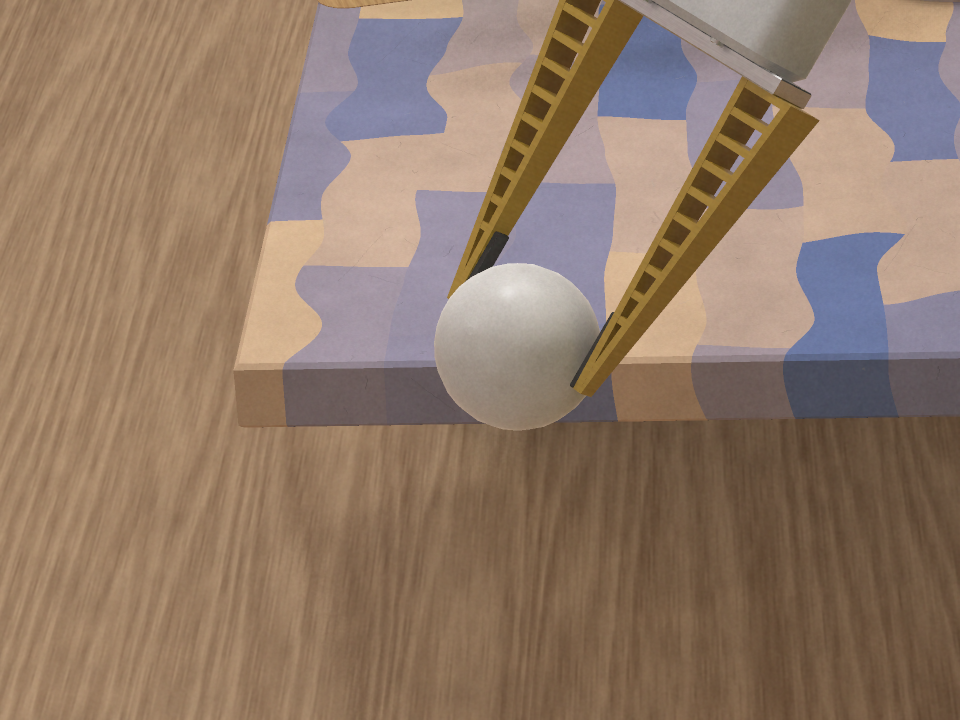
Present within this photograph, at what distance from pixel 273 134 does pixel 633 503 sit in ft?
2.51

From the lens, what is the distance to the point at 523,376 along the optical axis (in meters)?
1.10

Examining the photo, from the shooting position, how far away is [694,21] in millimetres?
1095

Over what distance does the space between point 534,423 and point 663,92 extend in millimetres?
459

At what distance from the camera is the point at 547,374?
3.625 feet

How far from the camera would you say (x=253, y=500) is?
255.2 cm

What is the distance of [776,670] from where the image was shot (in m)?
2.32

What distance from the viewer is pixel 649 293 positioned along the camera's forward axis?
1.10 m

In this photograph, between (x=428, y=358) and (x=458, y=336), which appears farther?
(x=428, y=358)

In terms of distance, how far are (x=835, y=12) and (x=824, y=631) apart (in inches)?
51.57

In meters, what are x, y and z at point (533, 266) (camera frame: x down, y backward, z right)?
(-0.032, -1.124, 0.018)

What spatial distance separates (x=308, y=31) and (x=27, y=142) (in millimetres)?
352

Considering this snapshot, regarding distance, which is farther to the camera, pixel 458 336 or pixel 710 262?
pixel 710 262

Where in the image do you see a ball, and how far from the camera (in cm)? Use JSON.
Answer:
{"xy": [514, 345], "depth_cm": 110.1}

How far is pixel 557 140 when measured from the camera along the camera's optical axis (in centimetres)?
113.9

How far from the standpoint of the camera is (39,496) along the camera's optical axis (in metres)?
2.57

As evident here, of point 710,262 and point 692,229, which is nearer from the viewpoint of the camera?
point 692,229

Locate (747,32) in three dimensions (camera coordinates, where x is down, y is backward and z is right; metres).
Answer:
(-0.106, -1.080, 0.087)
